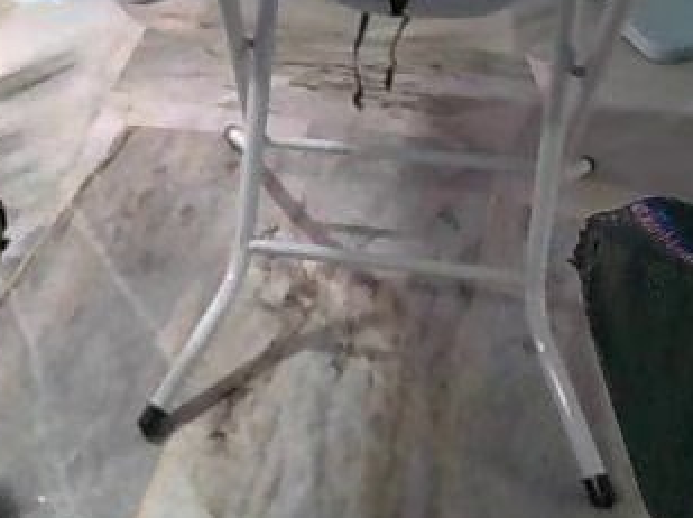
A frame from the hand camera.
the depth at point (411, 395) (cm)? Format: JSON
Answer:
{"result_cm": 109.4}
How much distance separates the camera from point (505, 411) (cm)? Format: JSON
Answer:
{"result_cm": 108.2}
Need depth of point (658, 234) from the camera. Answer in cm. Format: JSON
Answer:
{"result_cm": 9.3}
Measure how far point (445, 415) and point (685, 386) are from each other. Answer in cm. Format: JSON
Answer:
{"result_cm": 100.4}
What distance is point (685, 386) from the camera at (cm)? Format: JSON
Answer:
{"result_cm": 8.8}
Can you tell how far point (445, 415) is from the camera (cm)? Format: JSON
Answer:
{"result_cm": 107.5}
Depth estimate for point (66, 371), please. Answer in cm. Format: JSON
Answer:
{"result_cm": 109.7}
